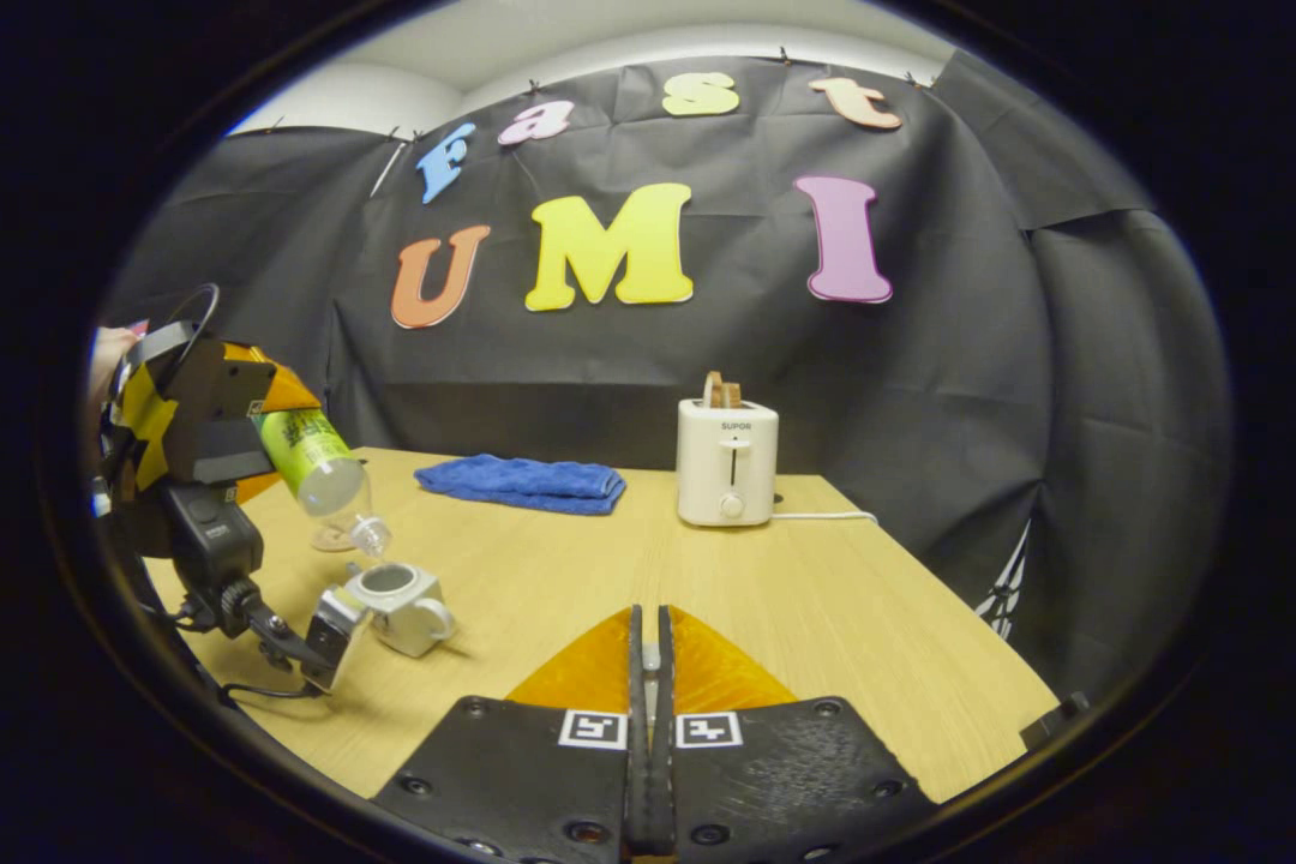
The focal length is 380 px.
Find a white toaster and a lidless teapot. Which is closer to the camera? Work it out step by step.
White toaster: pixel (727, 462), depth ~ 46.0 cm
Lidless teapot: pixel (395, 605), depth ~ 18.0 cm
Comparison: 18.0 < 46.0
Closer: lidless teapot
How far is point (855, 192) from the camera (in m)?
0.491
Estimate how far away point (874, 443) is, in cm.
62.3
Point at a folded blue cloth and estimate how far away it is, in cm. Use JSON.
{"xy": [521, 483], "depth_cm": 57.1}
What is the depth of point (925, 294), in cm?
51.7
